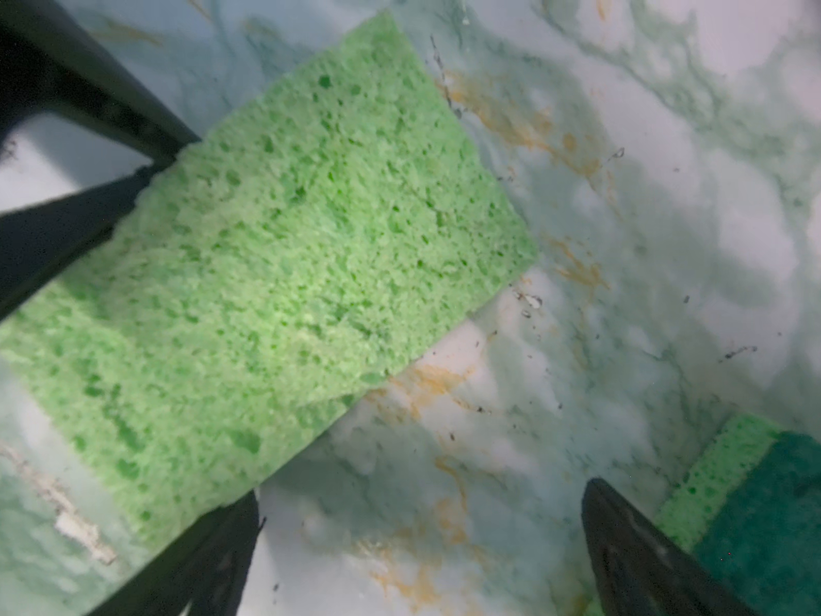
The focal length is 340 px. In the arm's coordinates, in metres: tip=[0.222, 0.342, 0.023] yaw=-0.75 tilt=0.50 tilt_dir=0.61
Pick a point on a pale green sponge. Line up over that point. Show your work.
Pale green sponge: pixel (272, 269)
Where the gripper would land: (411, 476)
Error right in the picture ≈ -0.035 m
Error up in the picture ≈ 0.057 m
Picture right, in the arm's axes = (cos(yaw), sin(yaw)) = (cos(-0.75), sin(-0.75)) = (0.732, -0.682)
Picture up, in the arm's axes = (-sin(yaw), cos(yaw)) = (0.682, 0.732)
Move = error right * picture right + error up * picture up = -0.035 * (0.732, -0.682) + 0.057 * (0.682, 0.732) = (0.013, 0.066) m
Goal = tip + move = (0.222, 0.342) + (0.013, 0.066) = (0.235, 0.408) m
Length of the move = sqrt(0.013^2 + 0.066^2) = 0.067 m
Lined up to begin with (within 0.02 m)? 0.067 >= 0.02, so no
